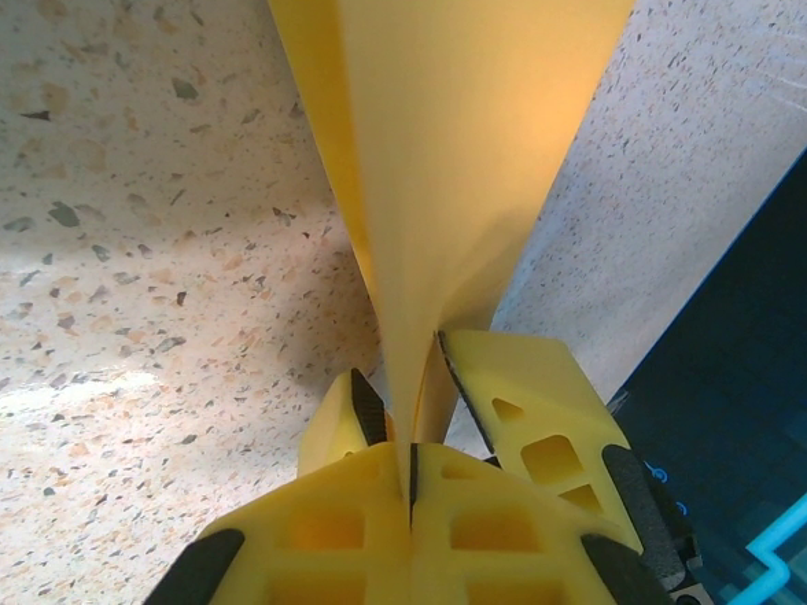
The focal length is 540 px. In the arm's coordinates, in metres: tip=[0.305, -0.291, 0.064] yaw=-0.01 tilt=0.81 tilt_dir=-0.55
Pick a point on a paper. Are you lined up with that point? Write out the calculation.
Paper: at (445, 125)
Where the gripper would land if lowered vertically: (254, 296)
Error right in the image ≈ 0.036 m
Error up in the image ≈ 0.039 m
Image right, in the arm's axes = (cos(yaw), sin(yaw)) = (cos(-0.01), sin(-0.01)) = (1.000, -0.010)
Image up, in the arm's axes = (-sin(yaw), cos(yaw)) = (0.010, 1.000)
Move = error right × image right + error up × image up = 0.036 × (1.000, -0.010) + 0.039 × (0.010, 1.000) = (0.036, 0.039) m
Goal = tip + move = (0.305, -0.291) + (0.036, 0.039) = (0.341, -0.252) m
Distance to move = √(0.036² + 0.039²) = 0.053 m
Lined up (within 0.02 m)? 0.053 ≥ 0.02, so no
